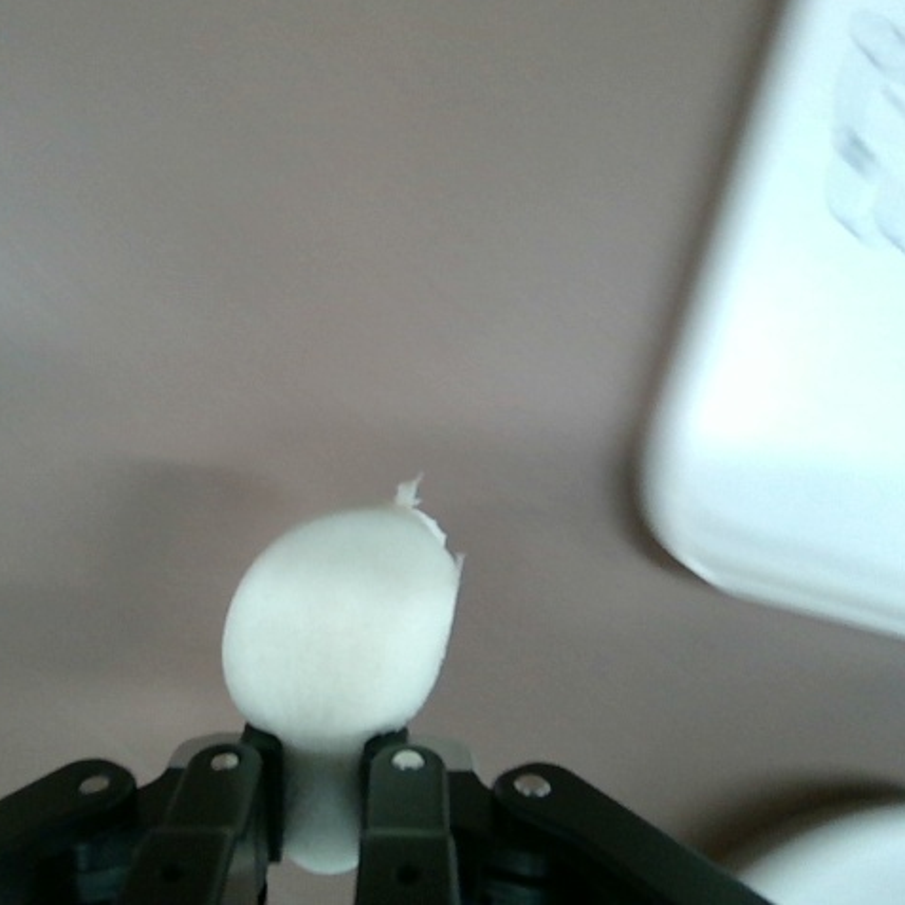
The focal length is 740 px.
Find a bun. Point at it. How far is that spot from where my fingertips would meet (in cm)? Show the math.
Where the fingertips would meet: at (333, 735), depth ≈ 16.4 cm
Bun: at (338, 630), depth ≈ 12.9 cm
Ahead = object depth − fingertip depth = 12.9 − 16.4 = -3.5 cm
Right of the fingertips ≈ 0.3 cm
Down from the fingertips ≈ -3.2 cm
Straight-line distance = √(ahead² + right² + down²) = √((-3.5)² + 0.3² + (-3.2)²) = 4.8 cm
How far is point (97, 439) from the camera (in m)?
0.212
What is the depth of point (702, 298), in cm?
23.4
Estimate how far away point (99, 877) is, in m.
0.106
